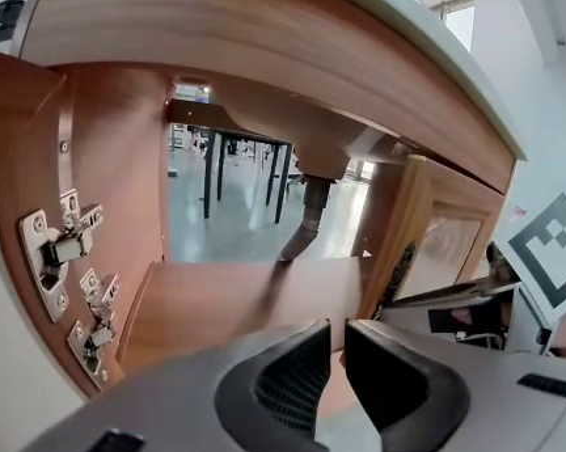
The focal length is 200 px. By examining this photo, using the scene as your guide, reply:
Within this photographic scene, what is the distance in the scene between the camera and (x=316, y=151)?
0.255m

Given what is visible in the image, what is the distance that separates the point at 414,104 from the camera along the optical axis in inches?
4.45

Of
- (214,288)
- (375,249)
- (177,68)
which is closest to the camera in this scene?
(177,68)

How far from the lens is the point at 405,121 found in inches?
4.63

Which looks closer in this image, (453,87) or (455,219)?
(453,87)

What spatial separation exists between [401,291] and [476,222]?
0.598 ft

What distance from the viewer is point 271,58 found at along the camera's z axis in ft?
0.282

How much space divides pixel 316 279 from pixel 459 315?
0.288 meters

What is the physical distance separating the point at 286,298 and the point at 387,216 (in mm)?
372

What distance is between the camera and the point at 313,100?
102mm

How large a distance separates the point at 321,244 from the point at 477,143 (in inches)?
30.96

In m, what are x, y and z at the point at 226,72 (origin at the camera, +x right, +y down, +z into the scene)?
(-0.032, -0.075, 0.085)

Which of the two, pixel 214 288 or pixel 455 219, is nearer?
pixel 455 219

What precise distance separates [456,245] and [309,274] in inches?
10.82

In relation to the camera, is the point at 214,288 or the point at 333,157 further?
the point at 214,288

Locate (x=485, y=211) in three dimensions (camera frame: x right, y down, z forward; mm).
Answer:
(308, -21, 204)

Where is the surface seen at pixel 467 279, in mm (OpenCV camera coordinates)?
(342, 109, 266)

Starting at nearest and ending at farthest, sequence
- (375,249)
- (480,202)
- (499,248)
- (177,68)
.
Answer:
(177,68) → (499,248) → (480,202) → (375,249)

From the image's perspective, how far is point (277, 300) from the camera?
0.317m

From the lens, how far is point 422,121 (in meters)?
0.121

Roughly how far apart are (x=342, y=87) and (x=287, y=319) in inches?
11.33

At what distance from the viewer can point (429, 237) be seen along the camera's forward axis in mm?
181

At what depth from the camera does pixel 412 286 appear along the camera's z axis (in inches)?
8.04
